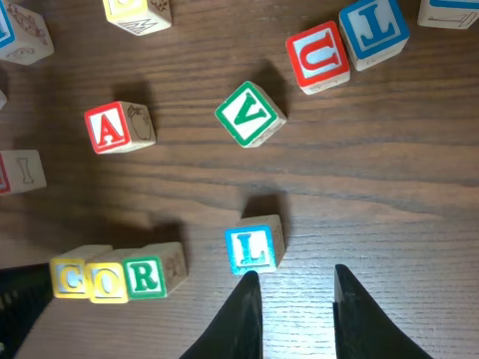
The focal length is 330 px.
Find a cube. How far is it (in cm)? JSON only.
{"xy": [374, 28], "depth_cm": 17.6}
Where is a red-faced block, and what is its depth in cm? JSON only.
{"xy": [117, 121], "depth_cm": 21.1}
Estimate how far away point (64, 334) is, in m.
0.276
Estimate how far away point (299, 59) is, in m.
0.185
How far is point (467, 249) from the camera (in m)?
0.208
